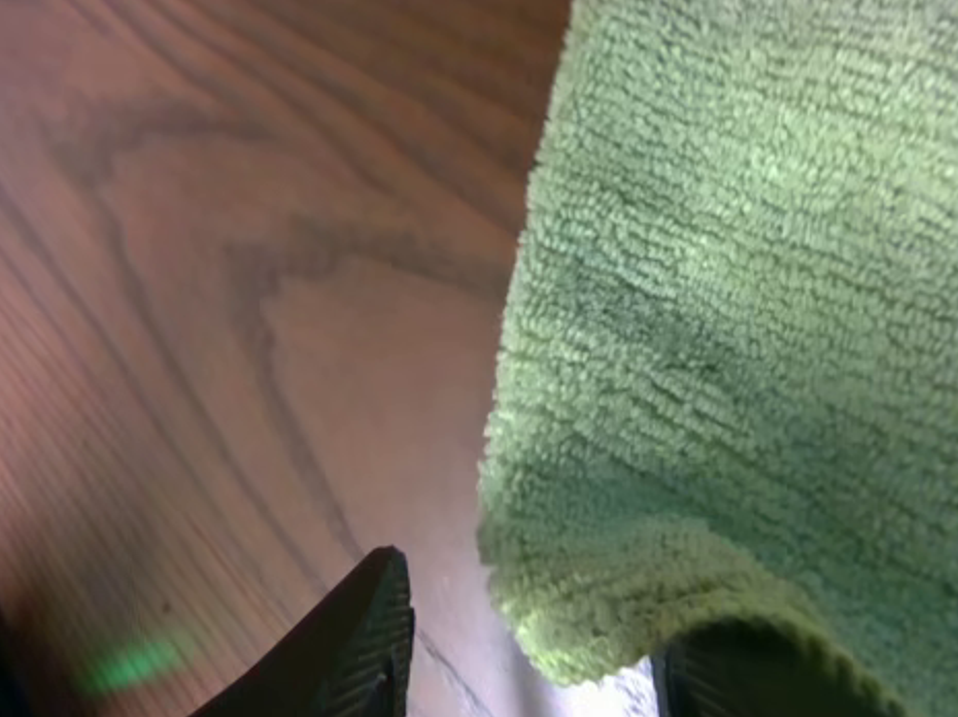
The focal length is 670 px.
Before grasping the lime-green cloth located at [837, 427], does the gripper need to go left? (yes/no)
no
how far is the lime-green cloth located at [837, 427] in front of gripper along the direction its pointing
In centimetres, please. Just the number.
0.5
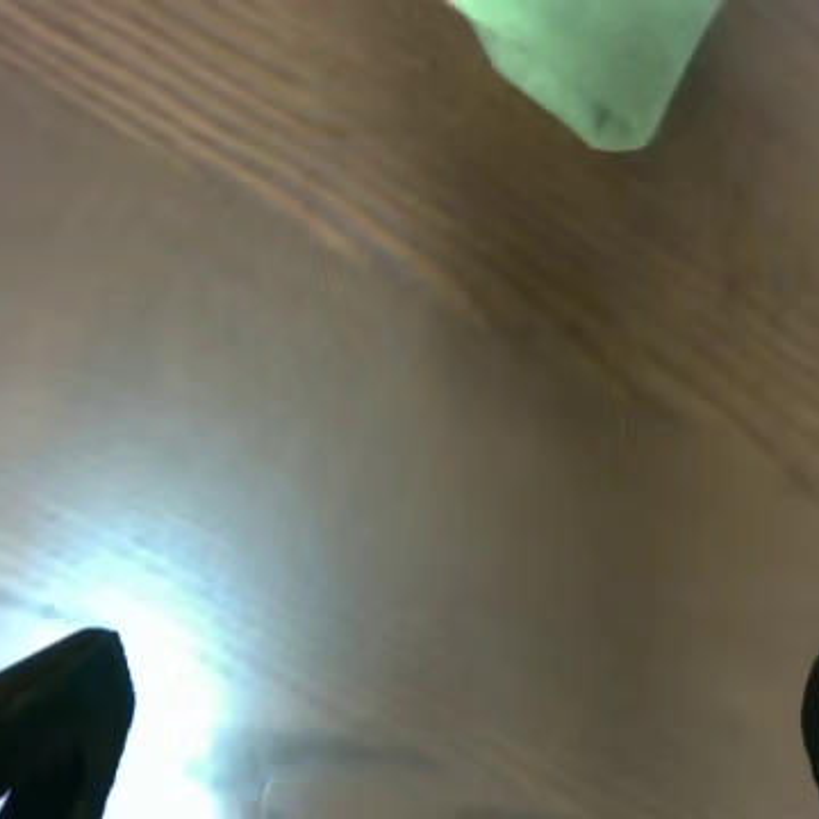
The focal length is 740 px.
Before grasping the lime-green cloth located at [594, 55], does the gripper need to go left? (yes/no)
no
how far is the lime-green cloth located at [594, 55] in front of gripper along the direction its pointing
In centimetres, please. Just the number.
29.7
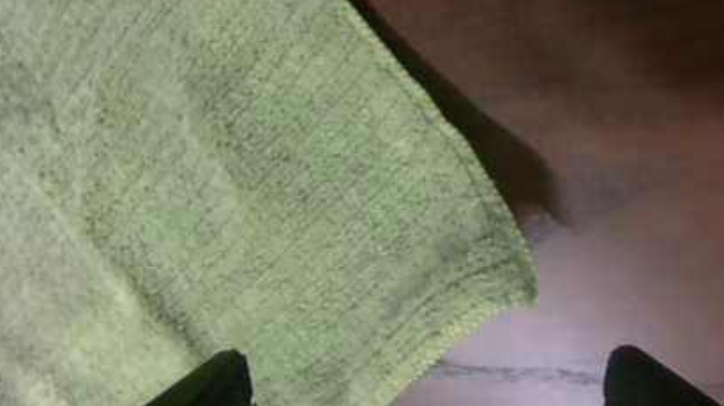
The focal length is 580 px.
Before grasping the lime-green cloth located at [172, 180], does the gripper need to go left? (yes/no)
yes
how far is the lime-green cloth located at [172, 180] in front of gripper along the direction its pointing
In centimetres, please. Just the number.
12.5
